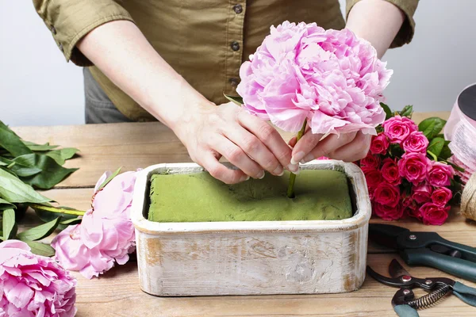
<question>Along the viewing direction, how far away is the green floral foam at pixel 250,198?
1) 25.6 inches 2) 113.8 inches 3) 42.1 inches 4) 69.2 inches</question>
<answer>3) 42.1 inches</answer>
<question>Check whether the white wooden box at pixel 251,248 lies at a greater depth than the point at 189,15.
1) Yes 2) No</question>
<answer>2) No</answer>
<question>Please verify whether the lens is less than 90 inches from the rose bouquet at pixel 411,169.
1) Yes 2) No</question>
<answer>1) Yes</answer>
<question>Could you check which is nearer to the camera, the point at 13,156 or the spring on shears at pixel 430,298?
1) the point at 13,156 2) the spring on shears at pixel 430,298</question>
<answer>2) the spring on shears at pixel 430,298</answer>
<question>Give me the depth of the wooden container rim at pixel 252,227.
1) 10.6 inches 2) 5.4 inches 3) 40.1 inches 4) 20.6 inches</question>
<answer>3) 40.1 inches</answer>
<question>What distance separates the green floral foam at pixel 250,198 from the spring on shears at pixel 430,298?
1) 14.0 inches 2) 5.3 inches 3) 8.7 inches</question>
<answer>3) 8.7 inches</answer>
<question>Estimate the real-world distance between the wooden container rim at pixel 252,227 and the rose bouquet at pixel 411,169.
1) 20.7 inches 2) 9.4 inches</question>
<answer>2) 9.4 inches</answer>
